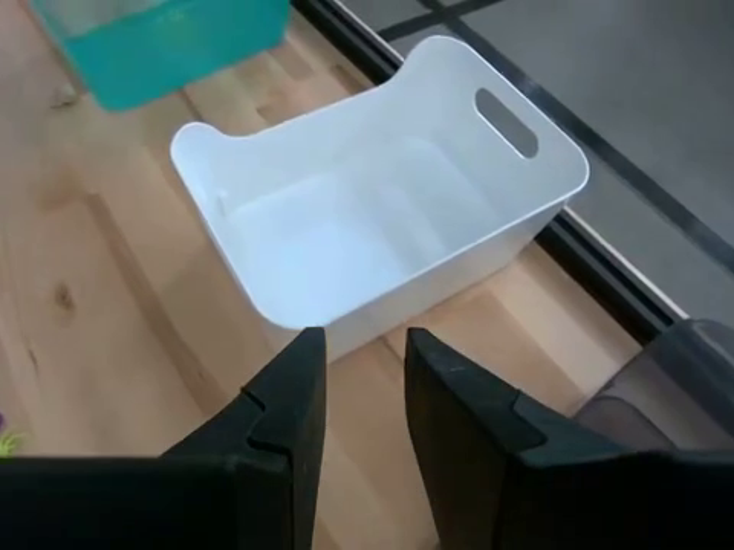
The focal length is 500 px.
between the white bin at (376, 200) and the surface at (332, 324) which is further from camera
It would be the white bin at (376, 200).
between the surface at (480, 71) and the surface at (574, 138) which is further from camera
It would be the surface at (574, 138).
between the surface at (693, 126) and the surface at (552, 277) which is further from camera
It would be the surface at (693, 126).
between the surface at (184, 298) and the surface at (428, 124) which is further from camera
It would be the surface at (428, 124).
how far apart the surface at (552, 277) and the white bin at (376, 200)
Approximately 4.9 in.
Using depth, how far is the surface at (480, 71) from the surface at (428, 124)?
About 2.3 in apart.
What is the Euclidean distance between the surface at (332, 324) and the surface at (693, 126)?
The distance is about 74.6 in.
